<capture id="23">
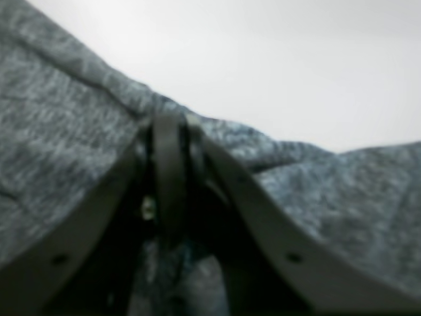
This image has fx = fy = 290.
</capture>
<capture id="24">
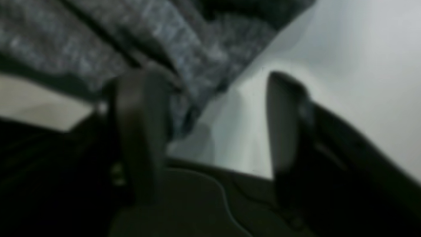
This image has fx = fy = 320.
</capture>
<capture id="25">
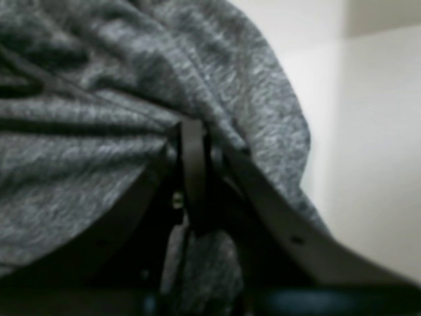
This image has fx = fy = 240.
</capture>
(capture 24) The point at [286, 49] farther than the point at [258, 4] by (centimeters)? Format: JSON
{"value_cm": 2.3}

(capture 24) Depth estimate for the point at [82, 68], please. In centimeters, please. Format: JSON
{"value_cm": 11.8}

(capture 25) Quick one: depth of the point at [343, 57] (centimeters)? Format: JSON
{"value_cm": 12.1}

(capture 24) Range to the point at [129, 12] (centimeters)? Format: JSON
{"value_cm": 11.2}

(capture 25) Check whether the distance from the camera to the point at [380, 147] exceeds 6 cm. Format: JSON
{"value": true}

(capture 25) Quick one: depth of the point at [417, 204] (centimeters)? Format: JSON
{"value_cm": 12.0}

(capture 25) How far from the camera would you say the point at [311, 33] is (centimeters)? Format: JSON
{"value_cm": 12.0}

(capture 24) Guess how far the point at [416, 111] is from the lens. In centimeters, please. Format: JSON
{"value_cm": 15.8}

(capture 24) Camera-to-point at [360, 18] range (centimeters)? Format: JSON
{"value_cm": 14.8}

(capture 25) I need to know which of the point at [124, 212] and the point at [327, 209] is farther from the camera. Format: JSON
{"value": "point at [327, 209]"}

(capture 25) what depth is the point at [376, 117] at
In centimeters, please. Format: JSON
{"value_cm": 12.1}

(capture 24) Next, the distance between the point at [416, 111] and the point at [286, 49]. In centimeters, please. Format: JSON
{"value_cm": 7.4}

